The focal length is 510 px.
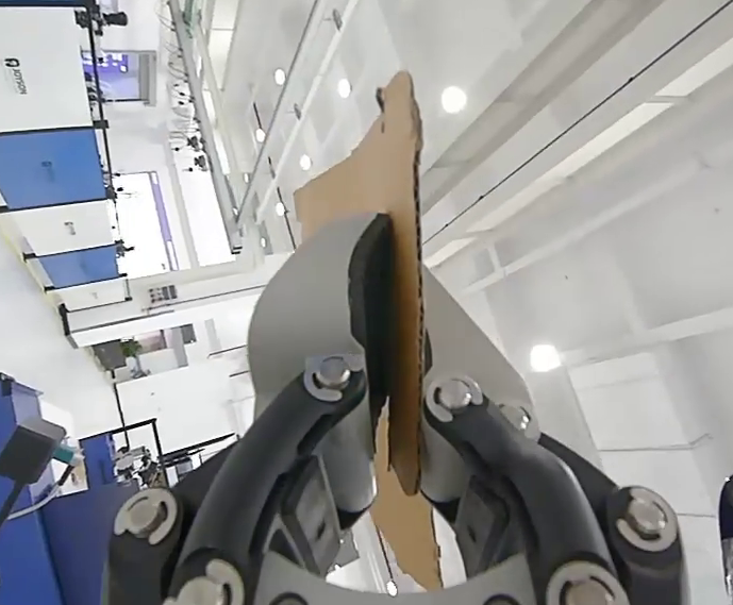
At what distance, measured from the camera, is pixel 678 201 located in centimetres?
520.3

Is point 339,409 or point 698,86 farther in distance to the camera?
point 698,86

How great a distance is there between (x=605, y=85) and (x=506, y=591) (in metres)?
6.288

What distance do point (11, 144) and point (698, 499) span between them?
7.243m

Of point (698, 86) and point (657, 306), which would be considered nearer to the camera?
point (698, 86)

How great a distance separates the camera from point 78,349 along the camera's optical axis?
7539 mm

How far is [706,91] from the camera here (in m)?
4.793

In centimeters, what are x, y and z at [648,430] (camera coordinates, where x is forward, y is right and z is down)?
(562.4, 318.1, 144.7)

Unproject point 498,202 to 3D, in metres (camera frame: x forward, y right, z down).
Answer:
(6.435, 1.705, -1.288)

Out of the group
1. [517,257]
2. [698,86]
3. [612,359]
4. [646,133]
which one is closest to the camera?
[698,86]

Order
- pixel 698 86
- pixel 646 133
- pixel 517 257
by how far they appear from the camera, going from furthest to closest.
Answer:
pixel 517 257 > pixel 646 133 > pixel 698 86

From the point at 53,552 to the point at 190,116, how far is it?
7174 millimetres

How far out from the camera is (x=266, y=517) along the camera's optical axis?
0.239 ft

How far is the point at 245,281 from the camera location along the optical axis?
7.977 metres

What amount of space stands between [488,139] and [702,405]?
4.070m

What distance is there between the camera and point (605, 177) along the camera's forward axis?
232.06 inches

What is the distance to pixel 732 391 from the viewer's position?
4.845 metres

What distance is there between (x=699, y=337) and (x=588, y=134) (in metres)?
2.463

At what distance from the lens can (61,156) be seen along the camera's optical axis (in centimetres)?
440.9

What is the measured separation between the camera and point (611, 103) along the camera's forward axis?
16.677 ft

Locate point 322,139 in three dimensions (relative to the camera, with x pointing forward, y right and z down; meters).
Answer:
(7.627, -0.662, -2.468)

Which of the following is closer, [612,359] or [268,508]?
[268,508]

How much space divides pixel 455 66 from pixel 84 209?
14.610ft
